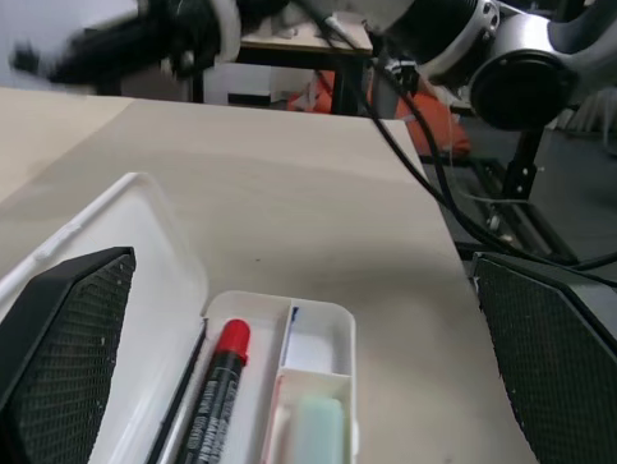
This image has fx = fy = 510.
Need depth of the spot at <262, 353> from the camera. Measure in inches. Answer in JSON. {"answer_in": 11.2}
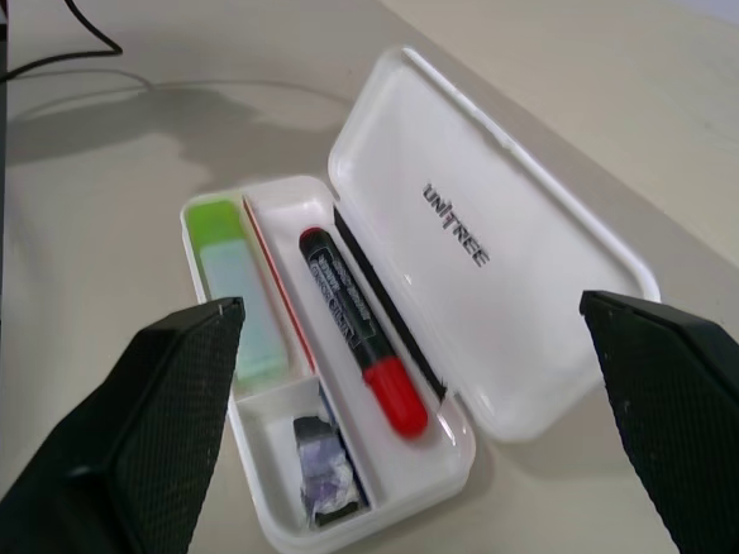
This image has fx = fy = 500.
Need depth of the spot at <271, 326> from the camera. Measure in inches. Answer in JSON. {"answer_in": 9.7}
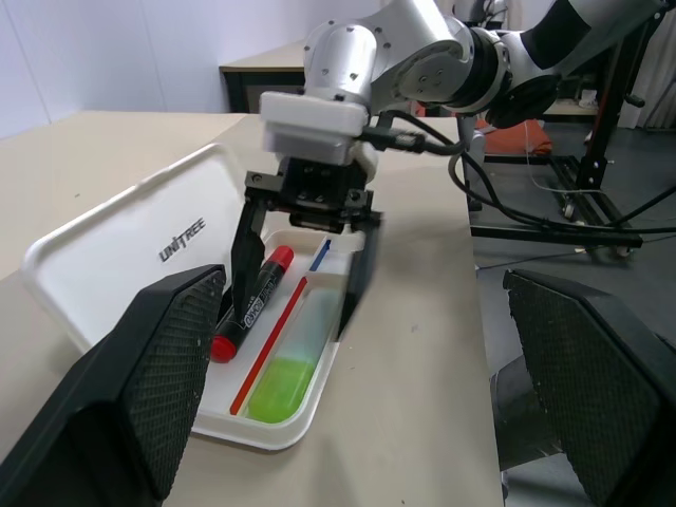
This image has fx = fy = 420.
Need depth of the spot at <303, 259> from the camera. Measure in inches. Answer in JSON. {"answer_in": 13.5}
